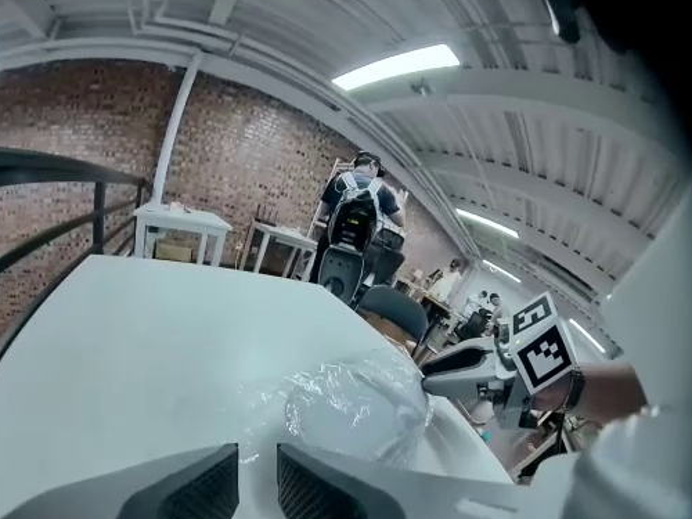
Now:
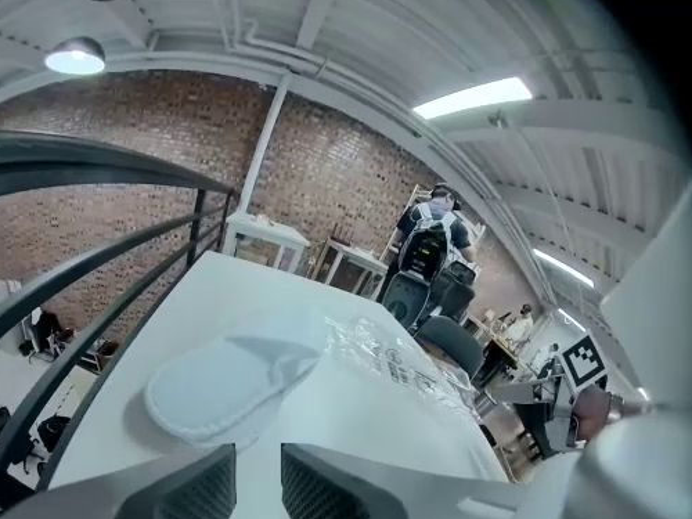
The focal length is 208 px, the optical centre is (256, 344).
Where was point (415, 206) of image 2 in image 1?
[339, 177]
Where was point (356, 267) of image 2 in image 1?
[285, 247]
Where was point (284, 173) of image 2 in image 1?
[198, 157]
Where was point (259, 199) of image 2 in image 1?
[174, 188]
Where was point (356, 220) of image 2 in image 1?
[279, 199]
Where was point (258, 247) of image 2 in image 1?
[179, 238]
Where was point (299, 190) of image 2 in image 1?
[216, 173]
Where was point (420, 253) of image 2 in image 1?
[349, 224]
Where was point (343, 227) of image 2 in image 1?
[267, 207]
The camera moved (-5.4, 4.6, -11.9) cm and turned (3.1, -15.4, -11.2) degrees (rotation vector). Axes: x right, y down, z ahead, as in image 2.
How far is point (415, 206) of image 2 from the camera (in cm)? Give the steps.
In image 1: (339, 177)
Lens distortion: too large to triangulate
Estimated depth ~ 114.7 cm
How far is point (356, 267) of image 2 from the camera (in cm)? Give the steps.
In image 1: (285, 247)
Lens distortion: too large to triangulate
Estimated depth ~ 276.7 cm
